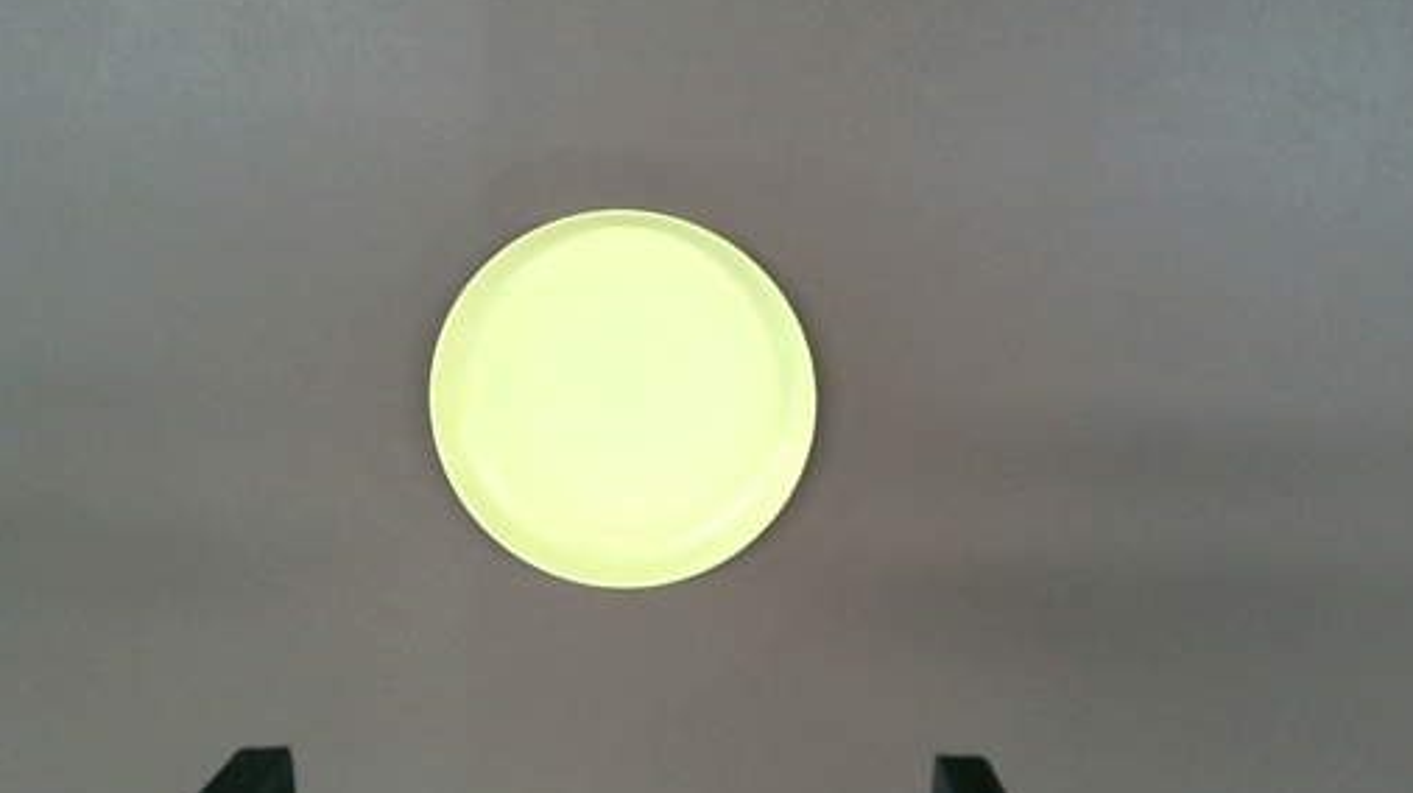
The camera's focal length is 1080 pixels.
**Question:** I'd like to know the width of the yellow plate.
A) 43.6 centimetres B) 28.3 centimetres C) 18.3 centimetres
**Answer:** C

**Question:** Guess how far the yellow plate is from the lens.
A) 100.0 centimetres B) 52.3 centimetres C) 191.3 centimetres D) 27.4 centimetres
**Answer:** B

